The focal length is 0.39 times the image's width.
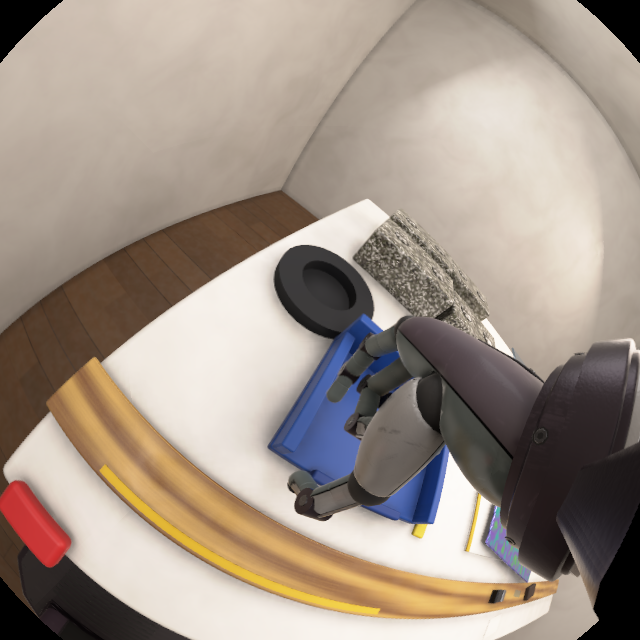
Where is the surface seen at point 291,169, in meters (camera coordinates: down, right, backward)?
(-1.394, -0.264, -1.990)

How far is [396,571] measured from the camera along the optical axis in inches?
8.48

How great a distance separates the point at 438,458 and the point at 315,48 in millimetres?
1904

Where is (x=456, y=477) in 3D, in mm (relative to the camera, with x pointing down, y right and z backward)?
(333, 288, -393)

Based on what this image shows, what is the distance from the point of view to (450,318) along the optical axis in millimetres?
545

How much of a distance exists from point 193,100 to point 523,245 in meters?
2.343

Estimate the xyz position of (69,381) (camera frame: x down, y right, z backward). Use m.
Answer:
(0.068, -0.276, -0.166)

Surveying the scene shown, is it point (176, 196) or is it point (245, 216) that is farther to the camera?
point (245, 216)

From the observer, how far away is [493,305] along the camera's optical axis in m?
1.835

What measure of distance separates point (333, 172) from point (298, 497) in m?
2.219

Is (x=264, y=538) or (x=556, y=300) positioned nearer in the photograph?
(x=264, y=538)

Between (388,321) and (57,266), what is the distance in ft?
4.546

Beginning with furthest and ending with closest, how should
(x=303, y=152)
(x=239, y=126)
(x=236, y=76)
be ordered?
(x=303, y=152), (x=239, y=126), (x=236, y=76)

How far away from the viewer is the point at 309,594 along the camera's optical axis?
6.30 inches

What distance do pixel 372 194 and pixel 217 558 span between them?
7.162ft

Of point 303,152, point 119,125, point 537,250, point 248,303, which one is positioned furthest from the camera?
point 303,152

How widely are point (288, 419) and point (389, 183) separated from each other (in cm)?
196.8

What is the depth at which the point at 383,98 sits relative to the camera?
51.43 inches

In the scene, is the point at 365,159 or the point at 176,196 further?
the point at 365,159

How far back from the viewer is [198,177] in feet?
3.810

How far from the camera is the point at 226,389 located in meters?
0.288

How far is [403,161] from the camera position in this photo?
61.53 inches

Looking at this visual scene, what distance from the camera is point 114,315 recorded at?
2.796ft
